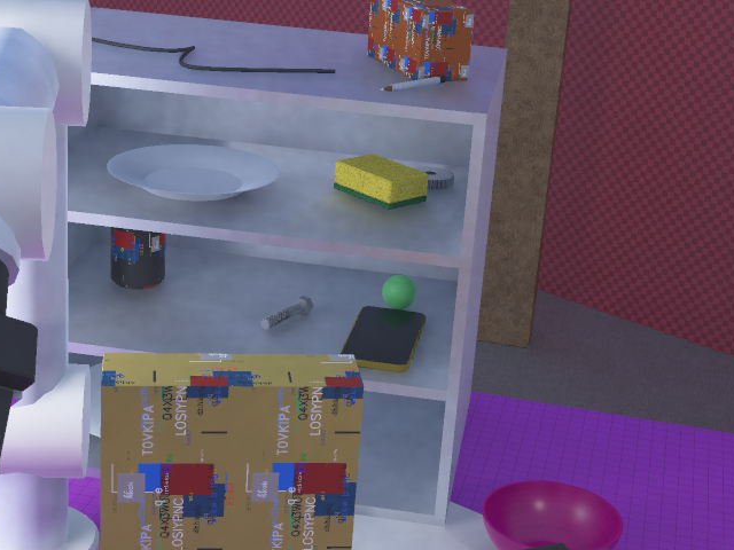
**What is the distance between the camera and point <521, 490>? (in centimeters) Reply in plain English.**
Approximately 151 cm.

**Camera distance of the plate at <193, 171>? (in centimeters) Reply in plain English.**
160 cm, roughly.

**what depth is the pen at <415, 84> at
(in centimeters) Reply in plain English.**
Looks like 143 cm.

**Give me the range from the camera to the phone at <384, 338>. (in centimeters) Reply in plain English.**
Around 155 cm.

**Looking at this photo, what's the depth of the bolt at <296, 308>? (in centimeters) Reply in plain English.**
Approximately 160 cm.

